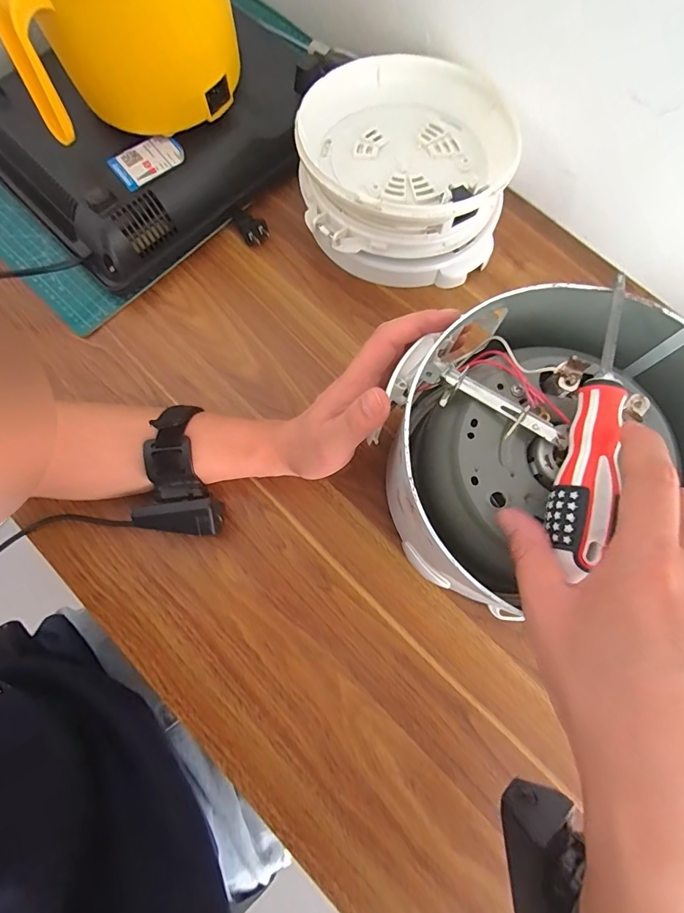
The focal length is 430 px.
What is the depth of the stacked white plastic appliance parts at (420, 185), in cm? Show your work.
Endpoints: (407, 54), (407, 288)
True size ≈ 23.7 cm
Size in the image = 288 - 54 = 234 px
Depth = focal length × true size / size in the image = 430 × 23.7 / 234 = 43.6 cm
